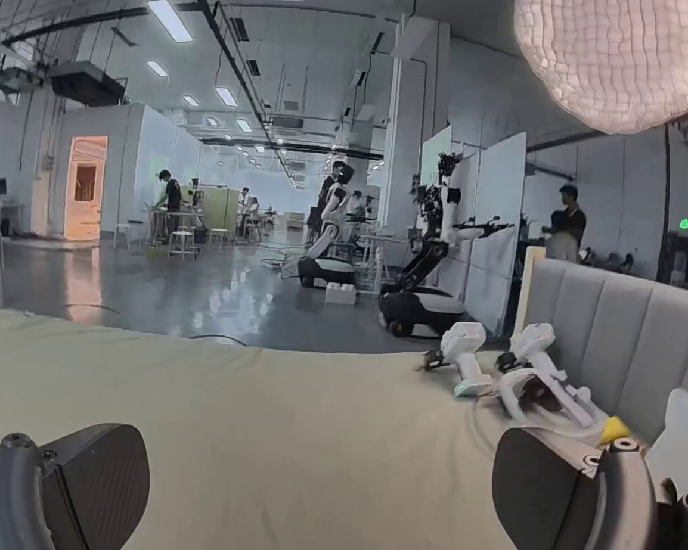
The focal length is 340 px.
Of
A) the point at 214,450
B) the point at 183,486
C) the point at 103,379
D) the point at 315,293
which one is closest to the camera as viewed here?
the point at 183,486

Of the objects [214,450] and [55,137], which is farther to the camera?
[55,137]

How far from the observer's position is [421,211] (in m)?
2.87

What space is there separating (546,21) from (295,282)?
151.96 inches

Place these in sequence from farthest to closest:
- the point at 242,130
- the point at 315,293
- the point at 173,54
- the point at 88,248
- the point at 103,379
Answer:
1. the point at 242,130
2. the point at 173,54
3. the point at 88,248
4. the point at 315,293
5. the point at 103,379

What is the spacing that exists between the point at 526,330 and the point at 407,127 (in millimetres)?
5548

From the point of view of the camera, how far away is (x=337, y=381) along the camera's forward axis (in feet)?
2.73

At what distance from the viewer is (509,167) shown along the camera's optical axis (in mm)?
2613

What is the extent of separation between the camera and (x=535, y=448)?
7.0cm

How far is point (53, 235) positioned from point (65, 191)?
950 millimetres

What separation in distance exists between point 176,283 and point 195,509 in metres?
3.67

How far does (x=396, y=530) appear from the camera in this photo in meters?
0.38

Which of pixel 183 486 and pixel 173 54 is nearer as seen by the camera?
pixel 183 486

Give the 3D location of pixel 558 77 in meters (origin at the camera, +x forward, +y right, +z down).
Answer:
(1.017, 0.861, -0.771)

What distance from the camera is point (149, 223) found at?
583.7cm

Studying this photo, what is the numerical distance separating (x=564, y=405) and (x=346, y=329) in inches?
88.23

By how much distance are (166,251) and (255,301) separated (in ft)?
9.05

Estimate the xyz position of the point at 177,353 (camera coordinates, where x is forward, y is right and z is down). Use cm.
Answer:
(84.9, -45.7, 21.9)

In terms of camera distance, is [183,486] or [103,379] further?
[103,379]

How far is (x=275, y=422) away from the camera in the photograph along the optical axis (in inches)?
24.44

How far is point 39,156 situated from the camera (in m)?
4.65

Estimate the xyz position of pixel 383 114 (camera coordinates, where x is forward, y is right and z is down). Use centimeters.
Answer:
(647.0, 83.5, -331.4)

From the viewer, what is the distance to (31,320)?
2.621 ft
